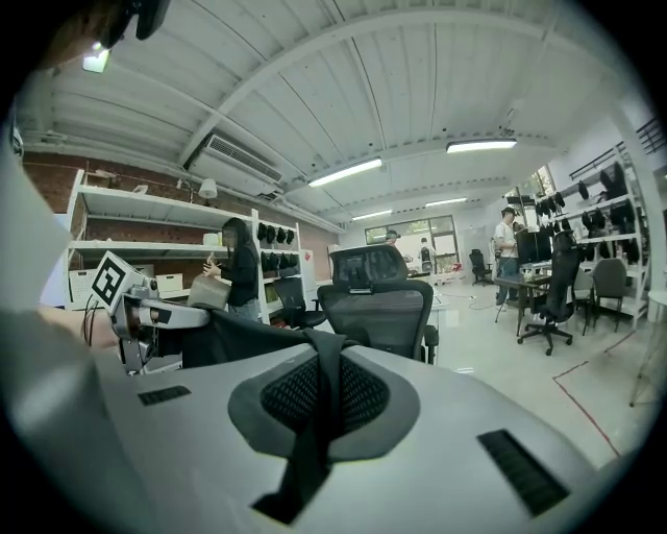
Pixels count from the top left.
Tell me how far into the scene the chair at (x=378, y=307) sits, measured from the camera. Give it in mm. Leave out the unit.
678
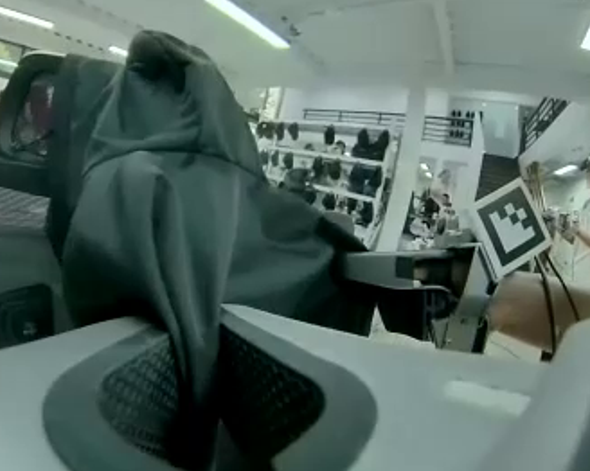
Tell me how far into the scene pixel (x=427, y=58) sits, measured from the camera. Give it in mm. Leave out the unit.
3111
